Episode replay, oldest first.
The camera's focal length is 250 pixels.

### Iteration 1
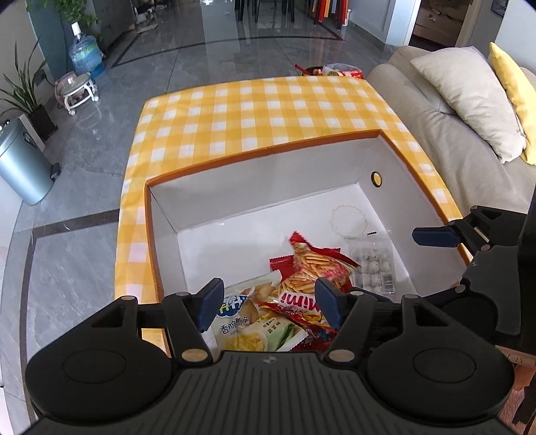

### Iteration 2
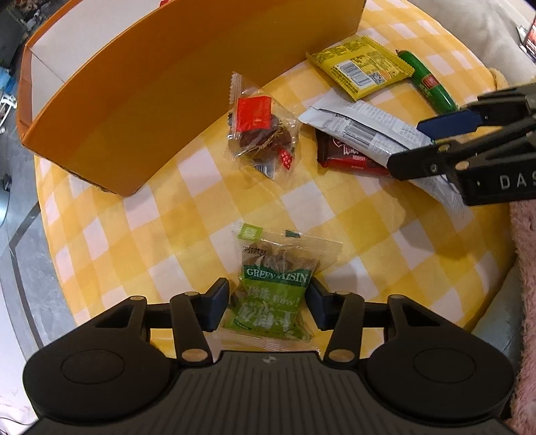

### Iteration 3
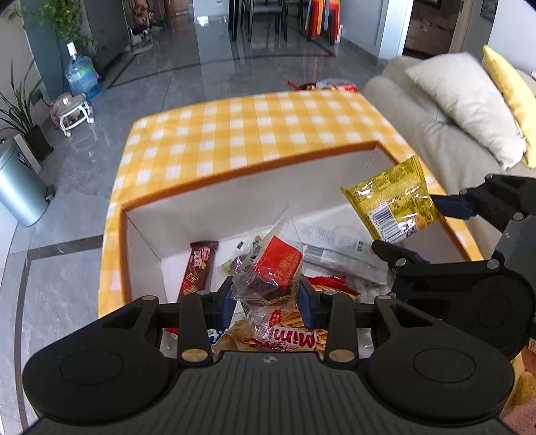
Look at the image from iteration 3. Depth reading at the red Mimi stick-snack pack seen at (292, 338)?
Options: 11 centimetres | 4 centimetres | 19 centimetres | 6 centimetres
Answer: 19 centimetres
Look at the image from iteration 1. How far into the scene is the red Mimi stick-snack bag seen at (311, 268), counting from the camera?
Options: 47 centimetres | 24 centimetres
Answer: 24 centimetres
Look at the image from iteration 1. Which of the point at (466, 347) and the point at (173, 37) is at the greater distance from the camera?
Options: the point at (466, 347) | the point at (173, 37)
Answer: the point at (173, 37)
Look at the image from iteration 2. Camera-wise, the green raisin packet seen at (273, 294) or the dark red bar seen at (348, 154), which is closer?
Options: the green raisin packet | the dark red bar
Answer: the green raisin packet
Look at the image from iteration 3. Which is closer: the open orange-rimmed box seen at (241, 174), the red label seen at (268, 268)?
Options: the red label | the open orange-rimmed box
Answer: the red label
